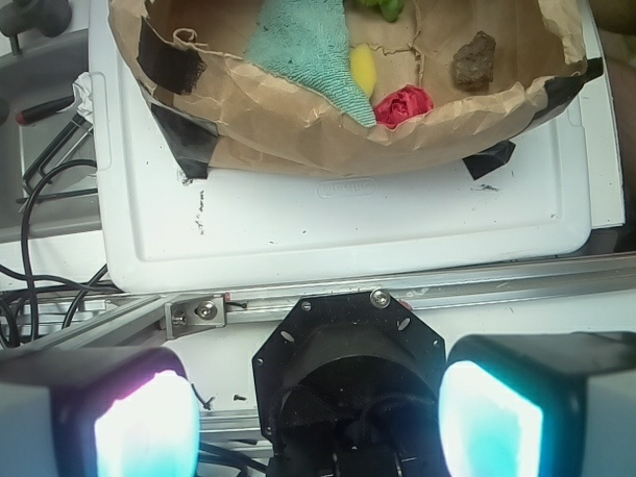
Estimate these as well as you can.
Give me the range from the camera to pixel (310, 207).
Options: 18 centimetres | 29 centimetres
29 centimetres
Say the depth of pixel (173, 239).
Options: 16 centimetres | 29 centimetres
29 centimetres
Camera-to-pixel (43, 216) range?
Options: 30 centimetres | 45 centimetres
30 centimetres
